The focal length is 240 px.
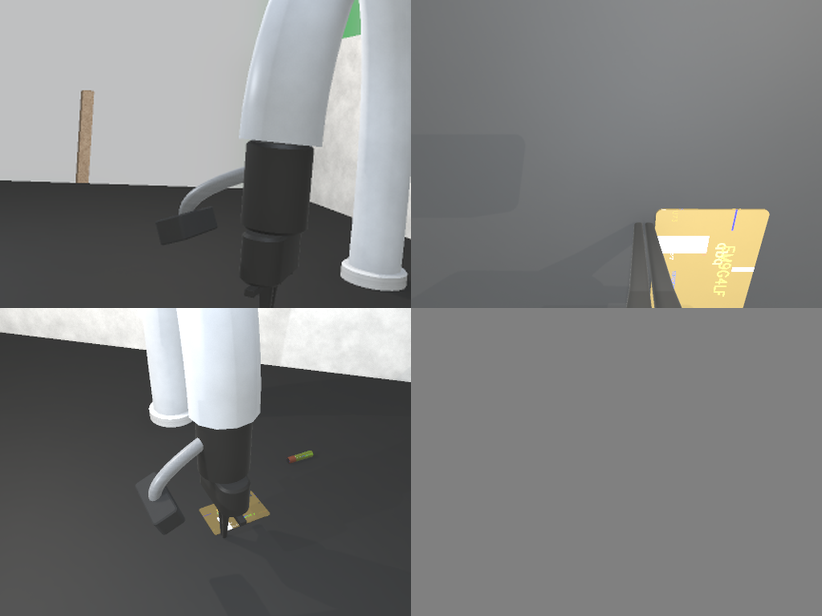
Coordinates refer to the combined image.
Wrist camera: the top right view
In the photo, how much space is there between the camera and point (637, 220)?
0.117 m

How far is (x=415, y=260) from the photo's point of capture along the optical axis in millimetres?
127

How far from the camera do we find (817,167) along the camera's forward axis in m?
0.106

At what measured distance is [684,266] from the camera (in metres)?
0.127

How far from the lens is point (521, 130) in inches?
3.94

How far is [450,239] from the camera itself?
4.80 inches

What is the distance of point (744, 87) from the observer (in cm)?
9.3

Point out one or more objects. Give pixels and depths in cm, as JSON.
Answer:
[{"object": "card", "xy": [710, 253], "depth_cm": 12.3}]

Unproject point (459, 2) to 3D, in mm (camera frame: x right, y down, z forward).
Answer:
(-54, -52, 83)

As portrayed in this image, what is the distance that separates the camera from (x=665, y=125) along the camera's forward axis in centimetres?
9.9
